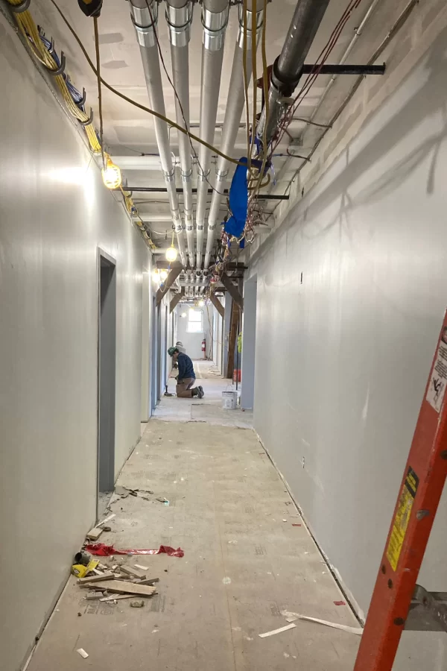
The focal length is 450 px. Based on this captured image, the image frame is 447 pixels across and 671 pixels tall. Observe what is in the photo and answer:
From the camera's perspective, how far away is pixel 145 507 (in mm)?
3615

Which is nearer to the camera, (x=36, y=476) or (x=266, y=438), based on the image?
(x=36, y=476)

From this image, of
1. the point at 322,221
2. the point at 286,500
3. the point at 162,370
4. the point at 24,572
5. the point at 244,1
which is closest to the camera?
the point at 244,1

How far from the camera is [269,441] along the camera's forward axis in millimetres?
5266

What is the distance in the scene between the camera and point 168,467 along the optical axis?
4680 mm

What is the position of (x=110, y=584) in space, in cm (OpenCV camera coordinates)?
(-63, 138, 248)

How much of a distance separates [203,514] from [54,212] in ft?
8.21

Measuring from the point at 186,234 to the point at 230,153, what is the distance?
2.82 meters

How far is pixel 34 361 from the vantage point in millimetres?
1896

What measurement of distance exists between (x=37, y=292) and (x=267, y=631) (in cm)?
192

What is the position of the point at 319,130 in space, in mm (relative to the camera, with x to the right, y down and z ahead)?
(682, -1456, 3182)

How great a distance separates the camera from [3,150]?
1.57 m

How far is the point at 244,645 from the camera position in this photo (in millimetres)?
2076

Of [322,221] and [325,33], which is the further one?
[322,221]

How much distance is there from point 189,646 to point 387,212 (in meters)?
2.19

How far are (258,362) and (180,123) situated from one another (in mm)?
4057

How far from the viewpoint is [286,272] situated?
446cm

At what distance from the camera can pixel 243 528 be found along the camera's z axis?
130 inches

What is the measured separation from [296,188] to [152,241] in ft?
10.8

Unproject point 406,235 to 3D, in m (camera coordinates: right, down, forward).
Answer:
(0.76, -0.42, 1.86)

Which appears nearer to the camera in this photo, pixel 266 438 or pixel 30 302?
pixel 30 302

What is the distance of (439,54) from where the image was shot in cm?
162

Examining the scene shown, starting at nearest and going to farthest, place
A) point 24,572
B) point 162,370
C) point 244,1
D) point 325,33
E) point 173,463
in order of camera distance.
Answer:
point 244,1 → point 24,572 → point 325,33 → point 173,463 → point 162,370
